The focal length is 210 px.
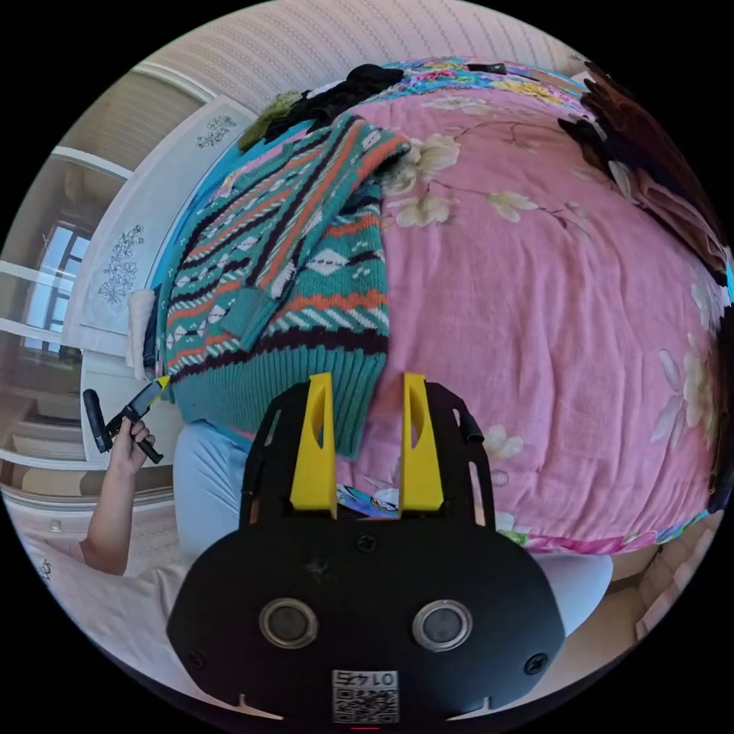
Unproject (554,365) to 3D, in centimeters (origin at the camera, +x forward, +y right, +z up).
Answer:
(11.7, 13.0, 0.7)

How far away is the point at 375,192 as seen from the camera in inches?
7.59

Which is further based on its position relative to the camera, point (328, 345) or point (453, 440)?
point (328, 345)

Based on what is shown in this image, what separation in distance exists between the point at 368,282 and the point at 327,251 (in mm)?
67

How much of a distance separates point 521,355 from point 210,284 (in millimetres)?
448

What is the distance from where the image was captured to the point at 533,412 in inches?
4.84

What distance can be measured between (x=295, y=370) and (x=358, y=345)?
0.063 m

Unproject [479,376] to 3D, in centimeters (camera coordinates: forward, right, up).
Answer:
(14.2, 7.9, -0.1)

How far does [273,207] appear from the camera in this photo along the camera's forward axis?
0.269 meters

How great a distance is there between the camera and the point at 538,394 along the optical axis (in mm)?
122

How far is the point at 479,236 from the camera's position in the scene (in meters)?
0.145

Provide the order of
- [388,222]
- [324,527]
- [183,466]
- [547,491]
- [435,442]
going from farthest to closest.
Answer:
[183,466] > [388,222] > [547,491] > [435,442] > [324,527]

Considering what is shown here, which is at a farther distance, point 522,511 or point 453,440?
point 522,511

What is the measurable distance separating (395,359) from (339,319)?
0.061 meters

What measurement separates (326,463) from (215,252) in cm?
46.4

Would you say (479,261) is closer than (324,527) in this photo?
No

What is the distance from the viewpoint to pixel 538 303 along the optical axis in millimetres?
123

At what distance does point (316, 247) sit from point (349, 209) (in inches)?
2.36

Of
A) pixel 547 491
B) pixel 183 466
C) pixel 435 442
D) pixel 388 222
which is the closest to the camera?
pixel 435 442

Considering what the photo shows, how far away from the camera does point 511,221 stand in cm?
13.3

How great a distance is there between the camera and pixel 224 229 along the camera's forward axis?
0.327 m

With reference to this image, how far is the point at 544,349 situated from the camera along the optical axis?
0.121m

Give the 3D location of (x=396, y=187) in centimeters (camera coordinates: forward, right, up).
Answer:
(19.2, 3.2, 21.7)
